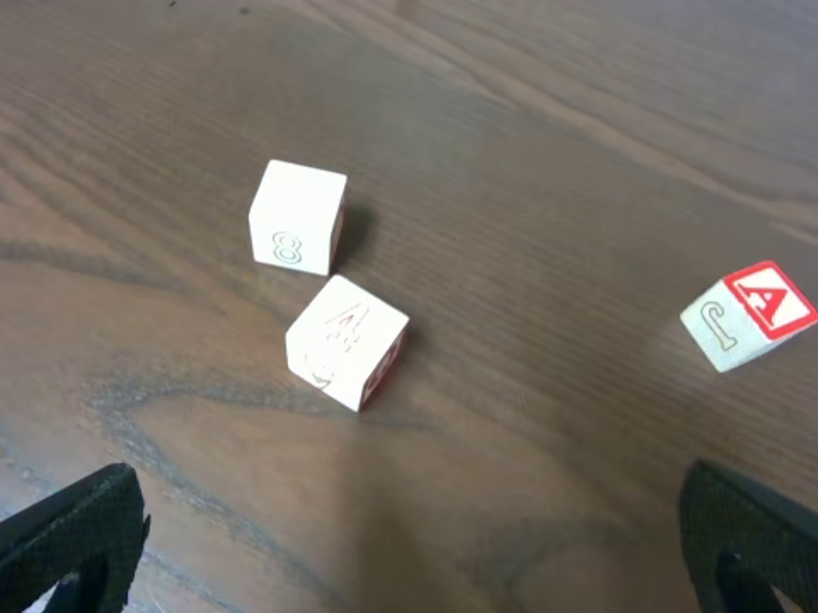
Query: Please check if the fingers are aligned to the white block at column 295, row 215 within 20 millimetres. (Y/N)
Result: N
Query: Forward distance along the approach axis, fingertips to the white block at column 295, row 215, in mm?
Result: 119 millimetres
